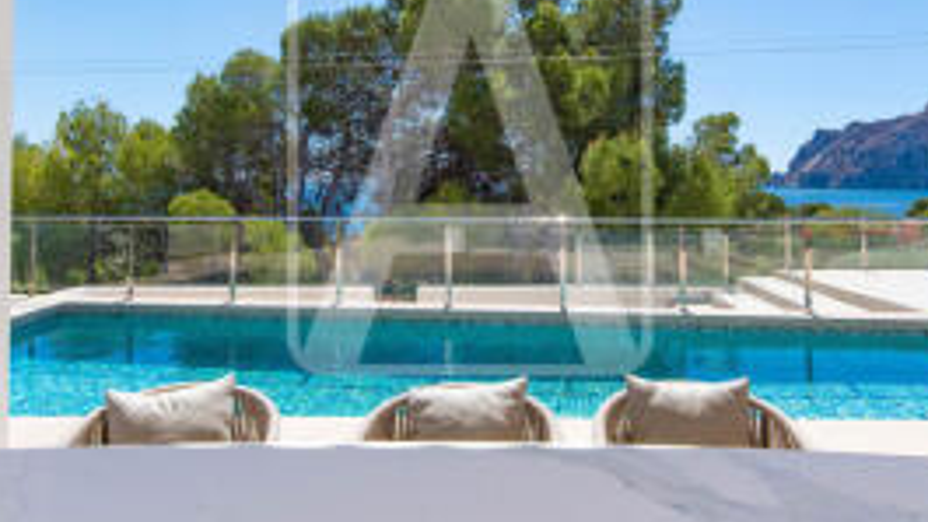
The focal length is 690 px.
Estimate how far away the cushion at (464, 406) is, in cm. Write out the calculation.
Endpoints: (396, 412), (528, 410)
Physical size: about 36.1 cm
Size in the image = sqrt((528 - 396)^2 + (412 - 410)^2) = 132 px
Depth = focal length * physical size / size in the image = 690 * 36.1 / 132 = 188.7 cm
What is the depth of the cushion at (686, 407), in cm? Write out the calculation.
Endpoints: (620, 410), (755, 413)
Physical size: about 36.9 cm
Size in the image = sqrt((755 - 620)^2 + (413 - 410)^2) = 135 px
Depth = focal length * physical size / size in the image = 690 * 36.9 / 135 = 188.6 cm
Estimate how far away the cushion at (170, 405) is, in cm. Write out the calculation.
Endpoints: (103, 410), (234, 408)
Physical size: about 36.0 cm
Size in the image = sqrt((234 - 103)^2 + (410 - 408)^2) = 131 px
Depth = focal length * physical size / size in the image = 690 * 36.0 / 131 = 189.6 cm
